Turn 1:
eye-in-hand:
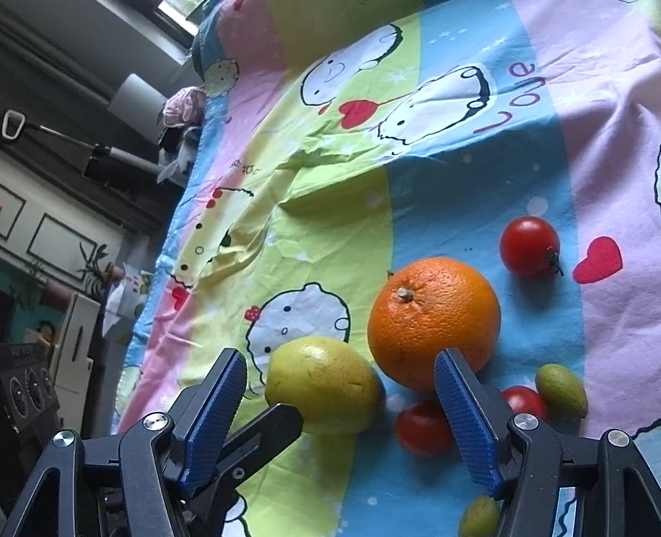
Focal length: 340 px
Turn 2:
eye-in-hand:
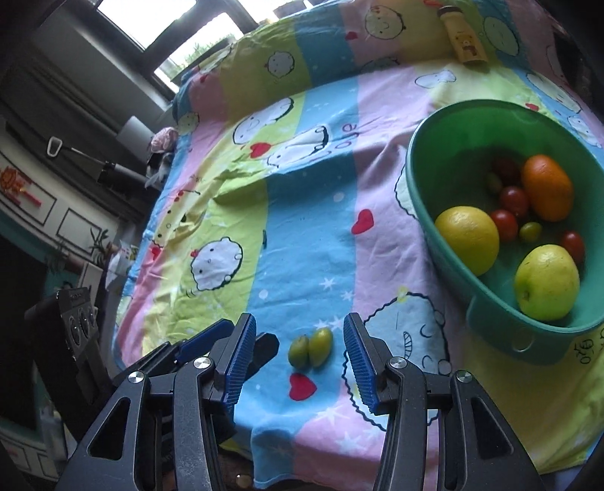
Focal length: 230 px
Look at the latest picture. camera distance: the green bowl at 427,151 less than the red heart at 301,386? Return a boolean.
true
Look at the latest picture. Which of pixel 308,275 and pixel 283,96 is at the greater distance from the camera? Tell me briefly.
Probably pixel 283,96.
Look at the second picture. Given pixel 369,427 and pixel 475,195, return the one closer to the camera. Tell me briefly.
That would be pixel 369,427.
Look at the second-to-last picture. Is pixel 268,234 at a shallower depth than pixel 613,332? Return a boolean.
false
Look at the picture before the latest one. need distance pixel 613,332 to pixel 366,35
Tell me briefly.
About 18.2 inches.
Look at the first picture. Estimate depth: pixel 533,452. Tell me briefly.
I'd say 2.4 inches.
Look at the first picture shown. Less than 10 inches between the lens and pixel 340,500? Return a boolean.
true
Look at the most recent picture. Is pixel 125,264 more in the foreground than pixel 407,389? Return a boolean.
false
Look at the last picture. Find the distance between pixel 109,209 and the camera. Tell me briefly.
Somewhere near 69.9 inches.
